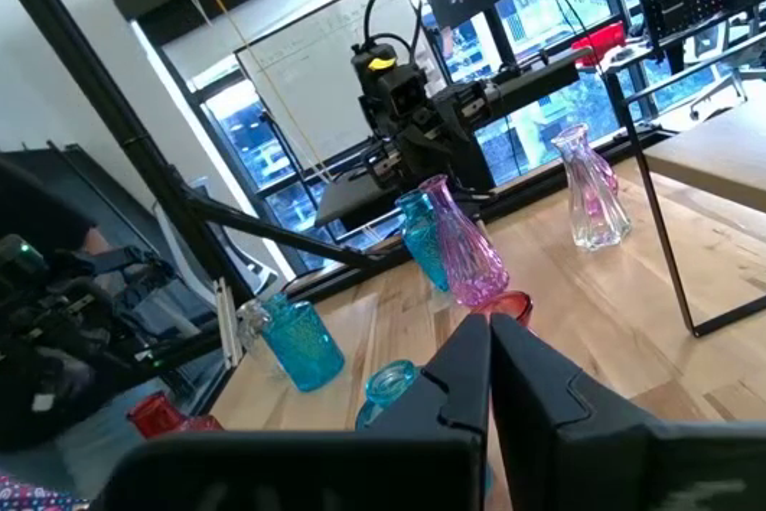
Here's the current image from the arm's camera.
Would the lens need a longer focus distance for the ribbed pink vase near 479,277 than for the red vase near 155,416?
Yes.
In a depth map from this camera where larger values mean farther, would the ribbed pink vase near 479,277 have a smaller value than the red vase near 155,416?
No.
If you're looking at the ribbed pink vase near 479,277 in the image and want to look at the red vase near 155,416 next, which way do you shift your gaze, right or left?
Left.
If the ribbed pink vase near 479,277 and the red vase near 155,416 swapped places, which one would move leftward in the picture, the red vase near 155,416 or the ribbed pink vase near 479,277?
The ribbed pink vase.
